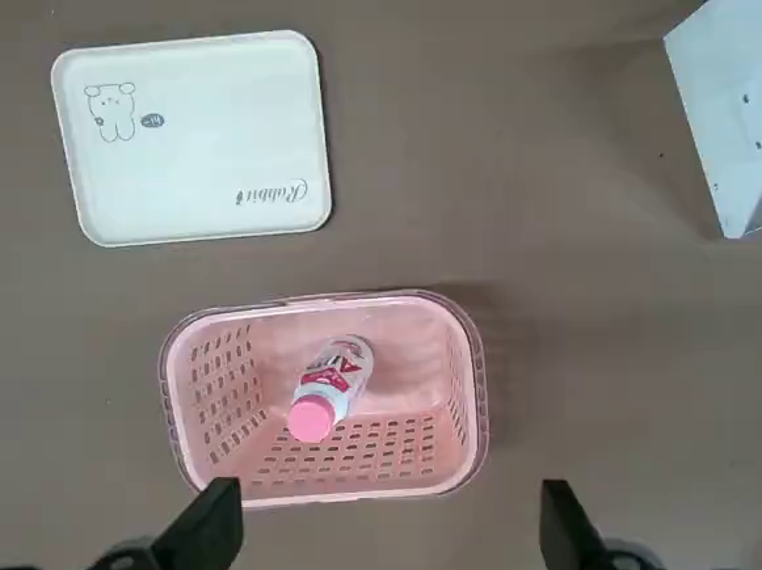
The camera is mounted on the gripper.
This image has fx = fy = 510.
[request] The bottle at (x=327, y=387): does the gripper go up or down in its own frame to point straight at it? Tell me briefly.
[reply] It's down.
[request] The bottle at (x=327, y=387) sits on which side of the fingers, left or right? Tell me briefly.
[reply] Left, no doubt.
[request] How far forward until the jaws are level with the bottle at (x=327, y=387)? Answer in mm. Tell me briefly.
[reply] That'd be 304 millimeters.
